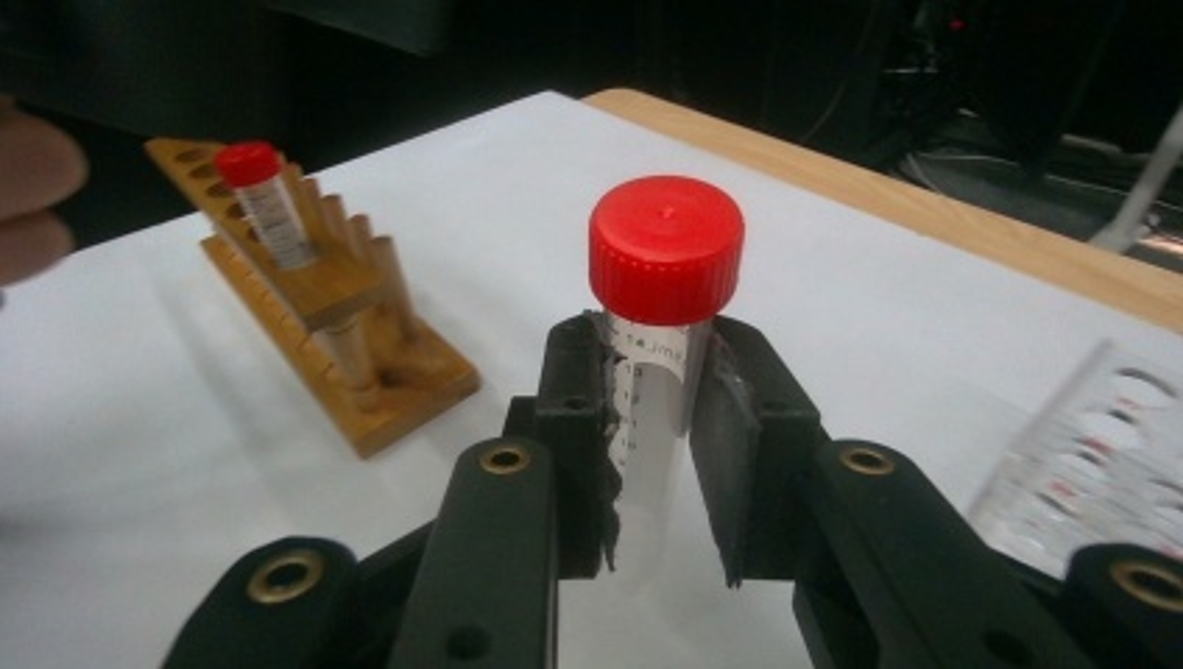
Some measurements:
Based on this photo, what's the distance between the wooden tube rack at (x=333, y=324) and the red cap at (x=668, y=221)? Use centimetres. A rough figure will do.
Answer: 19 centimetres
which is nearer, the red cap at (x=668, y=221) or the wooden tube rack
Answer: the red cap
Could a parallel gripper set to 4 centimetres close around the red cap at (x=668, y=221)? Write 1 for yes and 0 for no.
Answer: 1
